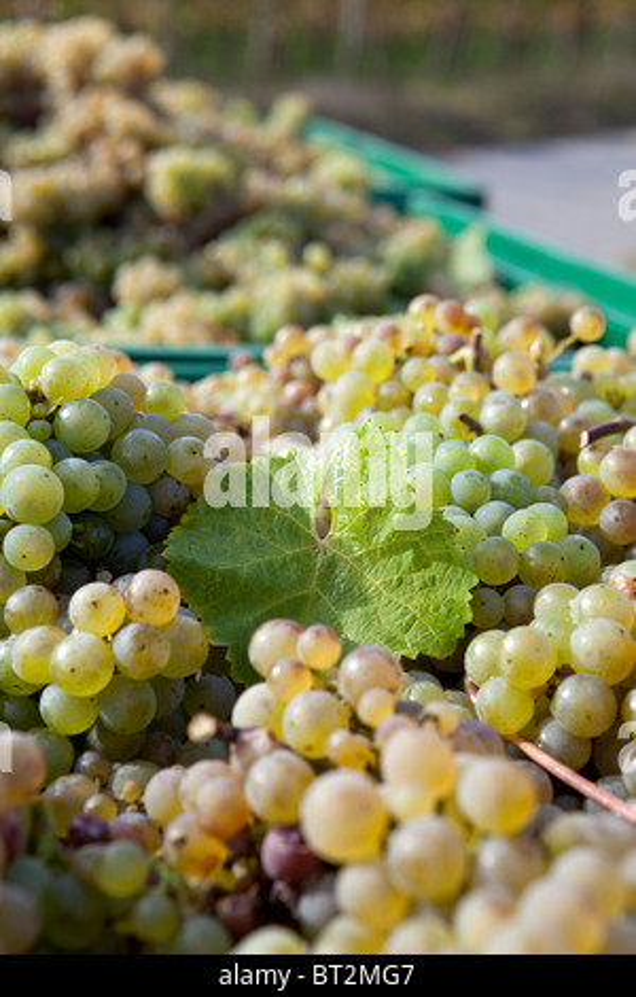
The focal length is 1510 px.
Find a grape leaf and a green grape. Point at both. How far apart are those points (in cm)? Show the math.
Grape leaf: at (321, 571), depth ≈ 35.3 cm
Green grape: at (427, 858), depth ≈ 24.3 cm
Offset across the image ≈ 4.4 cm
Depth offset = 35.3 − 24.3 = 11.0 cm
Total distance = √(offset across the image² + depth offset²) = √(4.4² + 11.0²) = 11.8 cm
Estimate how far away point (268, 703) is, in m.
0.29
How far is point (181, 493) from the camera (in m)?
0.36
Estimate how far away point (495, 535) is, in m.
0.36
